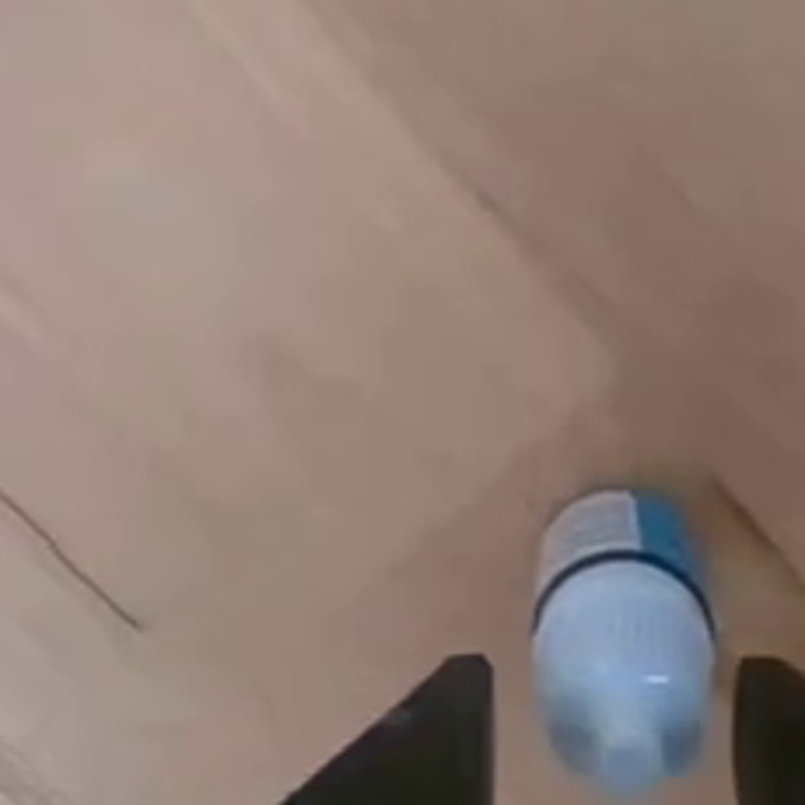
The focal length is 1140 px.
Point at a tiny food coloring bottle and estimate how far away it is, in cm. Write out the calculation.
Pixel: (617, 624)
Edge pixels: (533, 640), (715, 640)
Apparent size = 715 − 533 = 182 px
True size ≈ 1.7 cm
Depth = focal length × true size ÷ apparent size = 1140 × 1.7 ÷ 182 = 10.6 cm
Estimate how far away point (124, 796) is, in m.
0.150
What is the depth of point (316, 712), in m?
0.144
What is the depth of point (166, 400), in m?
0.133
